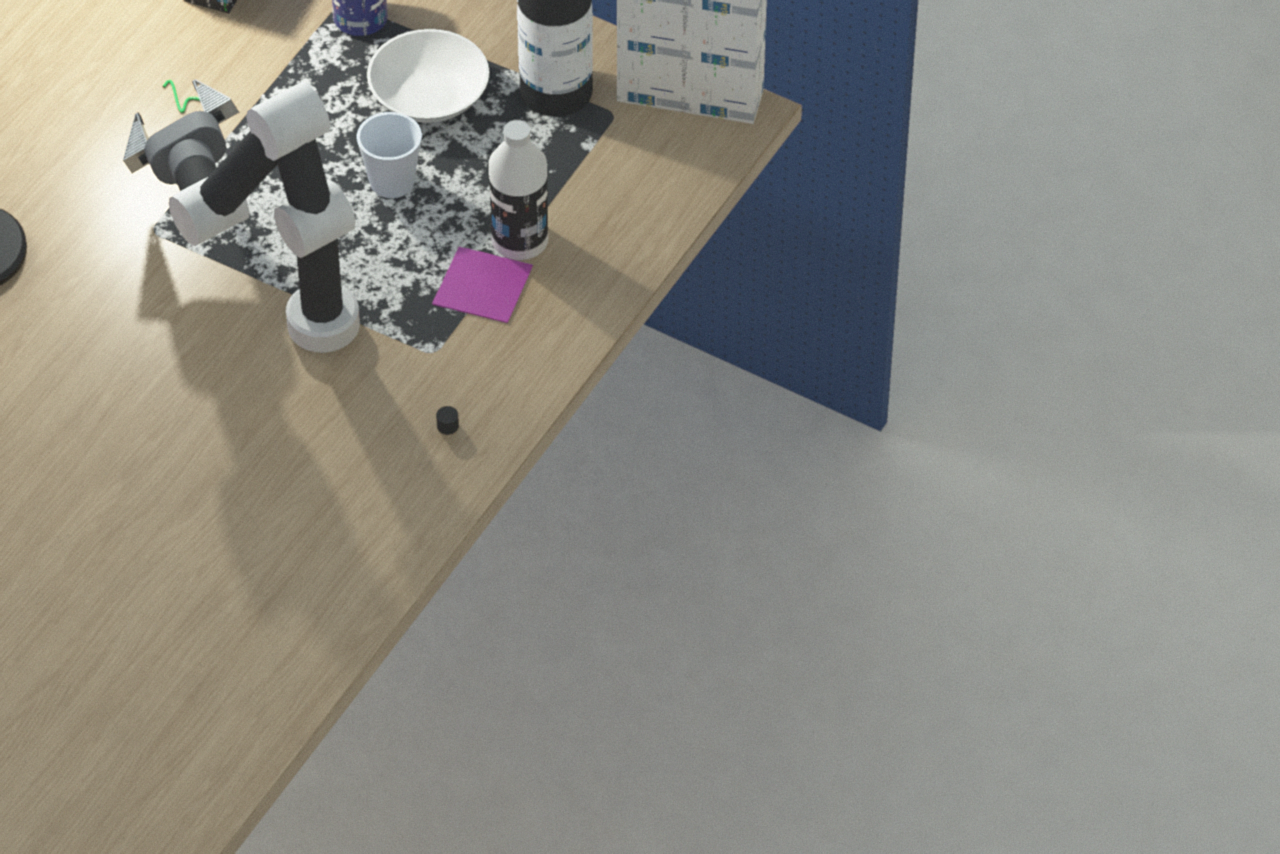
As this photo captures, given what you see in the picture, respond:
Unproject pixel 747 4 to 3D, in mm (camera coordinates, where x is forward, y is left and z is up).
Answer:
(5088, -125, 490)

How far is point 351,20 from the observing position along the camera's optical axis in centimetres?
530.7

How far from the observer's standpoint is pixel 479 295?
16.637ft

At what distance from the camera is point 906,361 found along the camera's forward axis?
6194 mm

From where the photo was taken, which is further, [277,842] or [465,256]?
[277,842]

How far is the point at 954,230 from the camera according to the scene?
6348 mm

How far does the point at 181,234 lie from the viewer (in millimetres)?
4950

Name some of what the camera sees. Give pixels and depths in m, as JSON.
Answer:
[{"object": "bottle", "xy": [518, 195], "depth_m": 5.021}, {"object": "tile", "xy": [482, 284], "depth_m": 5.081}]

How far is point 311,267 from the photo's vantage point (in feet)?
16.163

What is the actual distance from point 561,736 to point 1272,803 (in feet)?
3.070

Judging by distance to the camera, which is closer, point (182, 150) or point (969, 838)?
point (182, 150)

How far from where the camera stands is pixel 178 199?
4901mm

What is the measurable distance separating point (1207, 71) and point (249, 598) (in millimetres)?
2278

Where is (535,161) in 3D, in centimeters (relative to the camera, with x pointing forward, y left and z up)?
(500.7, 11.9, 30.3)

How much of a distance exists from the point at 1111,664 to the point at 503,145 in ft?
4.366

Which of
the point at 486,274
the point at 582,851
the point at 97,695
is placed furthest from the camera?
the point at 582,851

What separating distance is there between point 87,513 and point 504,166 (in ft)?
2.029

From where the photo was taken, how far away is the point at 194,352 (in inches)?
197.65
